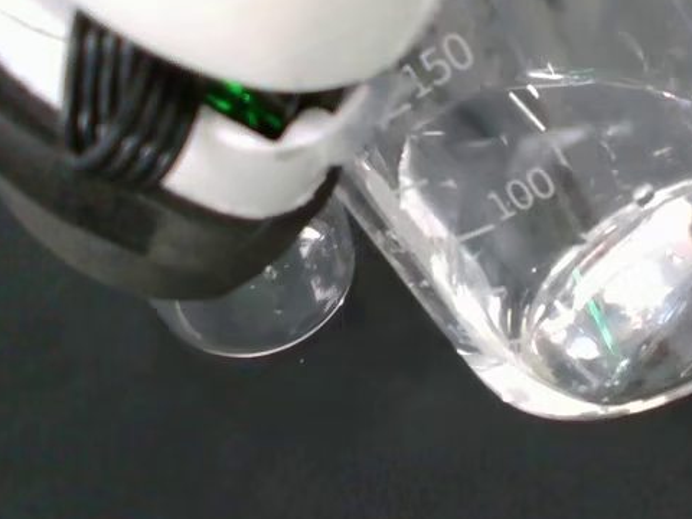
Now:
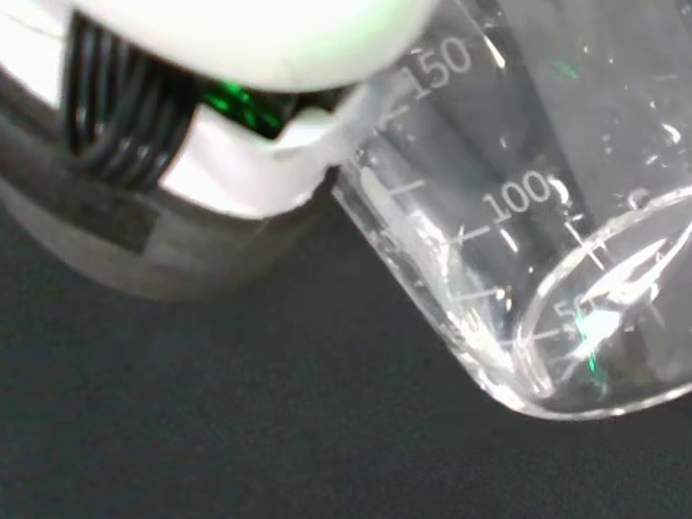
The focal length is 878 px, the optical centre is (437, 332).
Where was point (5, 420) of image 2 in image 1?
out of view
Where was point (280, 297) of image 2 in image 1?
[366, 434]
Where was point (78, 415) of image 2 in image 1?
out of view
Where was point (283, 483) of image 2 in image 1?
out of view
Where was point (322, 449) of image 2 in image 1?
out of view
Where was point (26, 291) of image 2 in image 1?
[146, 454]
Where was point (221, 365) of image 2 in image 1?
[316, 502]
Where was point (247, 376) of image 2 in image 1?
[340, 511]
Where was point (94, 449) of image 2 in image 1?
out of view
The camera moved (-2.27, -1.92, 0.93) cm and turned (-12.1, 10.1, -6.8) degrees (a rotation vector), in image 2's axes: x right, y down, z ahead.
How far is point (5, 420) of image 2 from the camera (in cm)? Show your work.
Same point in image 1: out of view, so can't triangulate
Depth by eye ≈ 21.9 cm
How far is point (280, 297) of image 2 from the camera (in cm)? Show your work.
Same point in image 1: (366, 434)
Lens distortion: small
With the camera's turn undone = (366, 434) rotated by (12.1, -10.1, 6.8) degrees = (205, 229)
Shift in x = 205 - 280 = -75 px
Pixels from centre = 205 - 437 = -232 px
Depth = (focal length × move right - pixels from centre × move ahead) / shift = (878 × (-2.27) - (-232) × 0.93) / (-75) = (-1993.06 - (-215.76)) / (-75) = -1777.3 / (-75) = 23.7 cm
